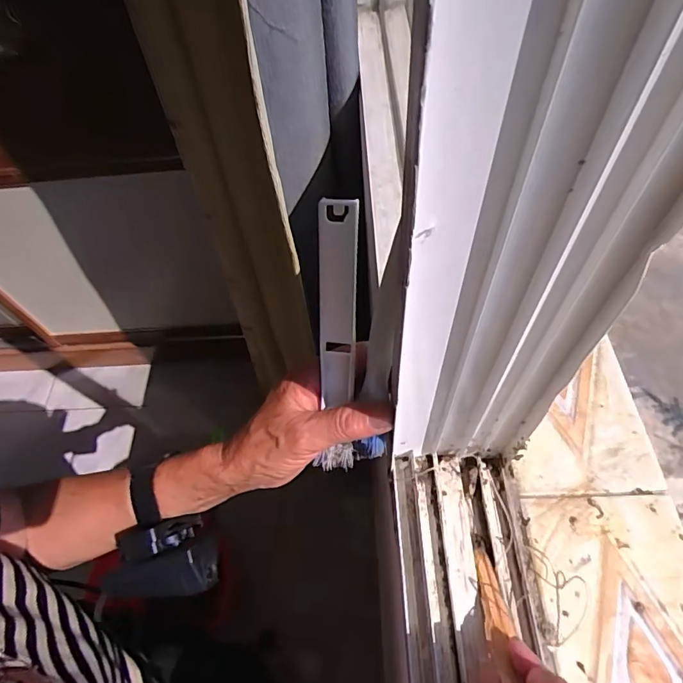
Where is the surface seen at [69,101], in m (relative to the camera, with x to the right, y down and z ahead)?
(-0.457, -0.403, 0.776)

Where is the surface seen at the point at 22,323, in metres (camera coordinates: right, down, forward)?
(-0.949, -0.052, 1.371)

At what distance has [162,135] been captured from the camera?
80.5 centimetres

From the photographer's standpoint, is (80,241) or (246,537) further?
(246,537)

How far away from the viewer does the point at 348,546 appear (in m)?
1.369

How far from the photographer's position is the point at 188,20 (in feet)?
1.407

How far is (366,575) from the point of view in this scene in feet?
4.257

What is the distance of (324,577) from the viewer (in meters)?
1.296

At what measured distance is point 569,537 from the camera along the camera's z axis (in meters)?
0.291

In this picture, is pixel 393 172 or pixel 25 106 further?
pixel 25 106

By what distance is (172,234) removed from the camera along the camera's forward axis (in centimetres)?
105.0

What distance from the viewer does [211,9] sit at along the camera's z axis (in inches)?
15.27

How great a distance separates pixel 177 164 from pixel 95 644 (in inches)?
30.45

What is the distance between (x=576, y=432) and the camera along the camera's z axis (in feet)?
1.066

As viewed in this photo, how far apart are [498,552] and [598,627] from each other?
0.214 ft

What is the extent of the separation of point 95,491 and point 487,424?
266 mm

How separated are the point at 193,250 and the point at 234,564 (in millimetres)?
846

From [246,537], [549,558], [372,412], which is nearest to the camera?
[372,412]

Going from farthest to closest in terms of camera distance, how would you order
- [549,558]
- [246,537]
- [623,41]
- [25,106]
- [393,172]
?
[246,537] → [25,106] → [393,172] → [549,558] → [623,41]

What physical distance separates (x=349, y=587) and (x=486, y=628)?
3.784 ft

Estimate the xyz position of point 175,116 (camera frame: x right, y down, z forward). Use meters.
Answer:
(-0.223, -0.302, 0.618)

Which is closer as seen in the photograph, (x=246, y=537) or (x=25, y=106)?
(x=25, y=106)

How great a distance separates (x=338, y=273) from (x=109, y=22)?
2.020ft
